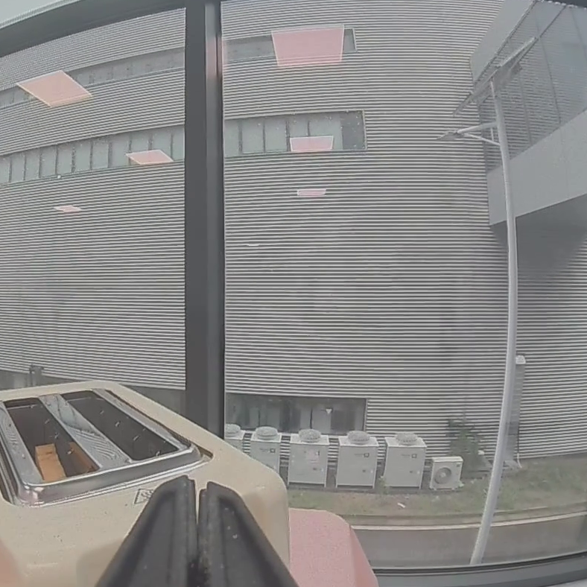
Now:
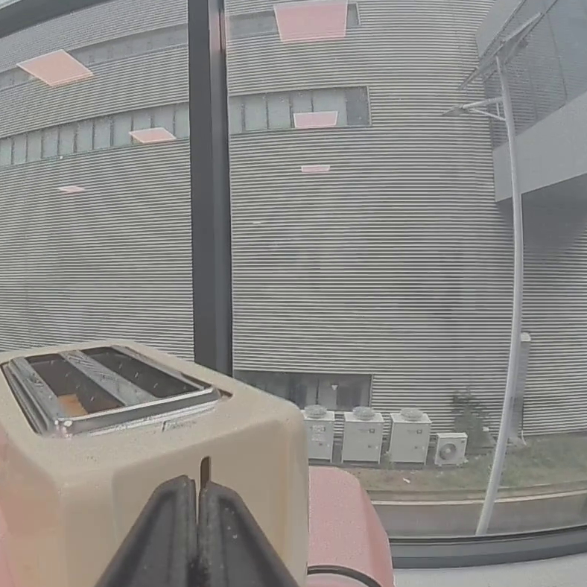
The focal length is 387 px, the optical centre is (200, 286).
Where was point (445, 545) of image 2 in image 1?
[440, 571]
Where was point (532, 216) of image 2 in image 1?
[527, 239]
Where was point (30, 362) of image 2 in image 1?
[7, 407]
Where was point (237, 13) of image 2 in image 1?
[234, 37]
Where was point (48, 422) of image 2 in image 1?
[18, 486]
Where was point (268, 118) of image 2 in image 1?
[264, 142]
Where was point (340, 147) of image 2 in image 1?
[335, 171]
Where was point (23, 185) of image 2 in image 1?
[18, 204]
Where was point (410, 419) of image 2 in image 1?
[405, 444]
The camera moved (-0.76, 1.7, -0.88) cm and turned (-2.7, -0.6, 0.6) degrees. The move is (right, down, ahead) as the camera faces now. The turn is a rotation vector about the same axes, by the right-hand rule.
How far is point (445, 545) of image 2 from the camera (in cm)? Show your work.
In image 1: (440, 571)
Lens distortion: too large to triangulate
Depth ≈ 95.4 cm
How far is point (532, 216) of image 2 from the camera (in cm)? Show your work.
In image 1: (527, 239)
Lens distortion: too large to triangulate
Depth ≈ 85.0 cm
